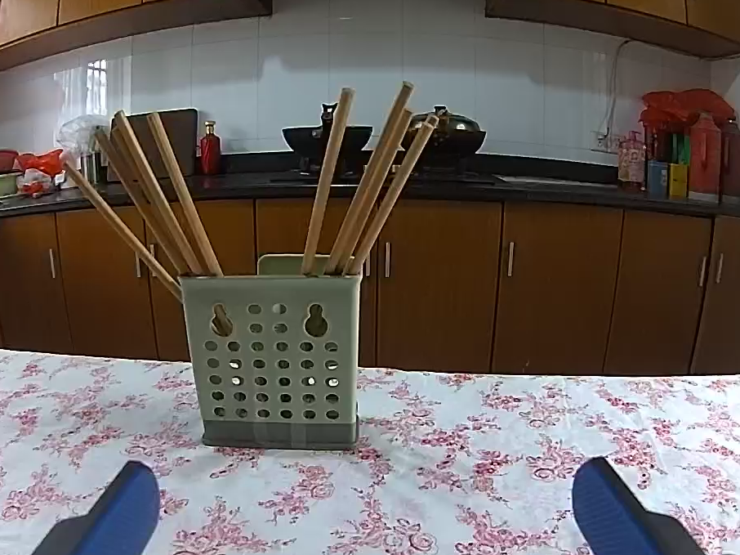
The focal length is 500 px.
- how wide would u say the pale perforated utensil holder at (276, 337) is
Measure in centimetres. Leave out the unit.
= 12.7
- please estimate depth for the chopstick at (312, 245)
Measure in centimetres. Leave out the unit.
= 33.5
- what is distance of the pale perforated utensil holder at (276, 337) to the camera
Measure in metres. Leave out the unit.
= 0.360
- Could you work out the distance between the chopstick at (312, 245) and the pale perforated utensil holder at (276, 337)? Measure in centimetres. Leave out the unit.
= 7.3
